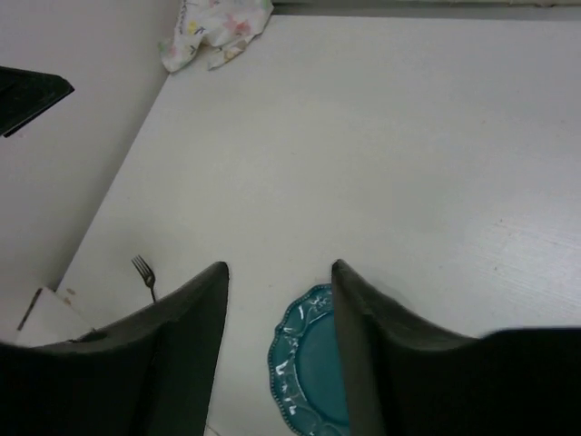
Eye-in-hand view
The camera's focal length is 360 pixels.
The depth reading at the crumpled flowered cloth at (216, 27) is 29 inches.
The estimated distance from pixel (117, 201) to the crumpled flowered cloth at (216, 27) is 16 inches.
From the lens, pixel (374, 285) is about 18 inches away.
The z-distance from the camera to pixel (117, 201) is 29 inches.
